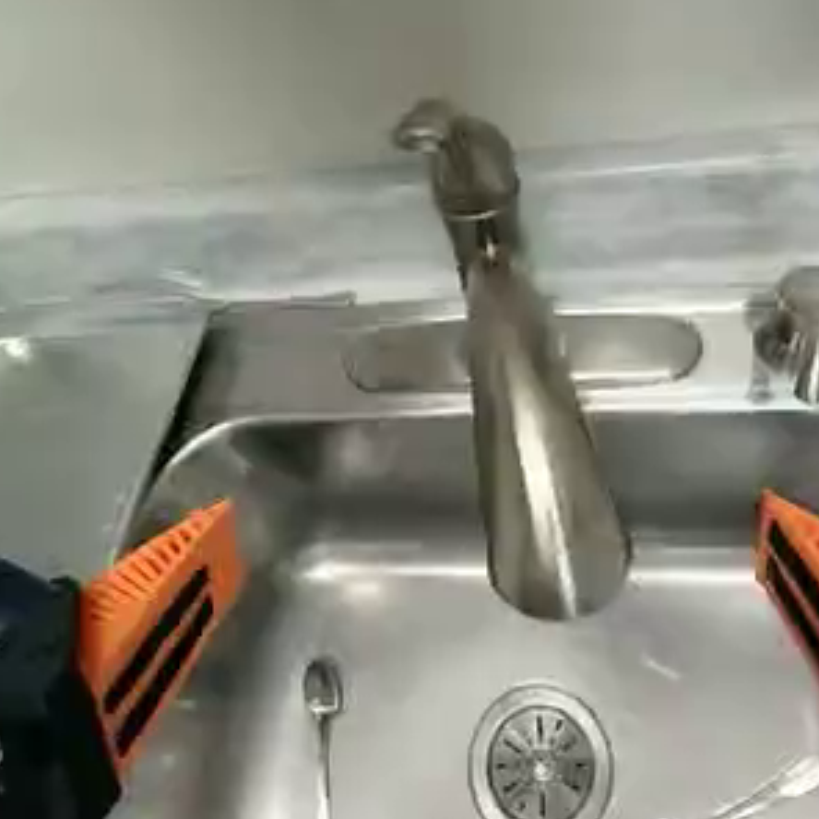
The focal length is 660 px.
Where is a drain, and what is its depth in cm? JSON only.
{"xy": [538, 759], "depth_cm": 53.7}
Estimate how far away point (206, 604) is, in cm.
16.6
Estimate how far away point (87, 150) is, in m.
0.490
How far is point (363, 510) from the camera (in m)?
0.594
